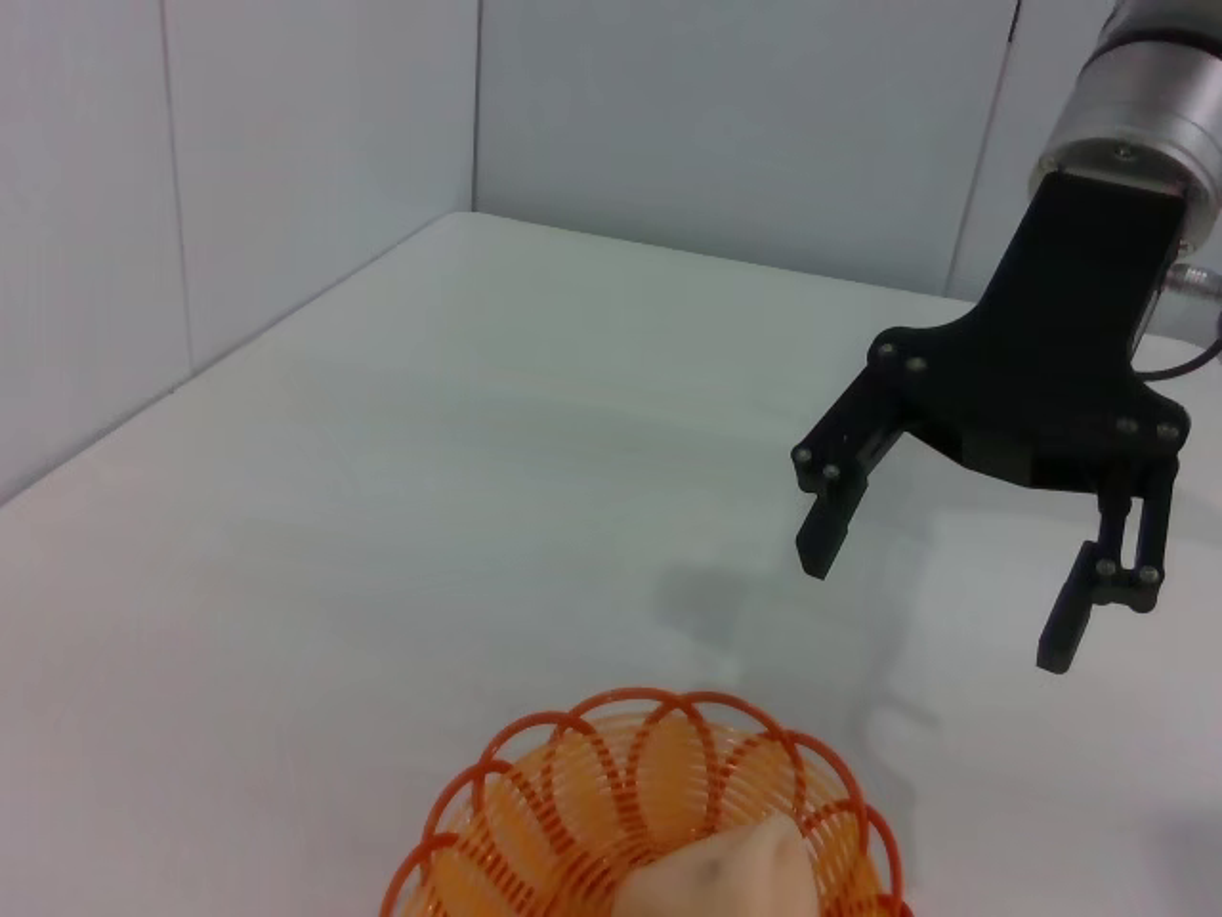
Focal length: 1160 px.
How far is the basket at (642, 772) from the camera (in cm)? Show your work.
True size ≈ 13.2 cm
Edges: (436, 802), (865, 802)
Size in the image = 865 - 436 = 429 px
Distance = focal length · true size / size in the image = 1160 · 13.2 / 429 = 35.7 cm
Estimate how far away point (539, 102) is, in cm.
92.2
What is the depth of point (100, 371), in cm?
56.0
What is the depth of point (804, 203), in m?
0.895
